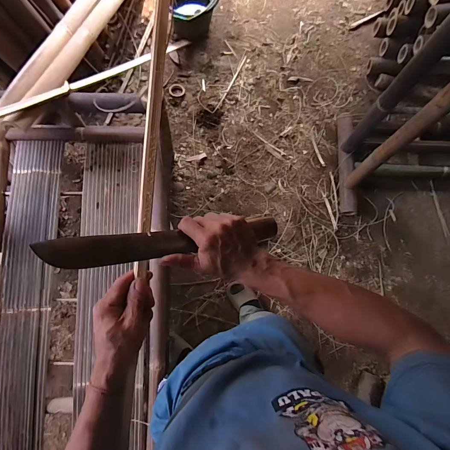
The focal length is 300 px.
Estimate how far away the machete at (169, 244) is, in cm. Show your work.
Opposite edges: (37, 256), (278, 230)
Actual size ≈ 33.6 cm
Apparent size = √((278 - 37)² + (256 - 230)²) = 242 px
Distance from the camera = focal length · actual size / apparent size = 300 · 33.6 / 242 = 41.7 cm
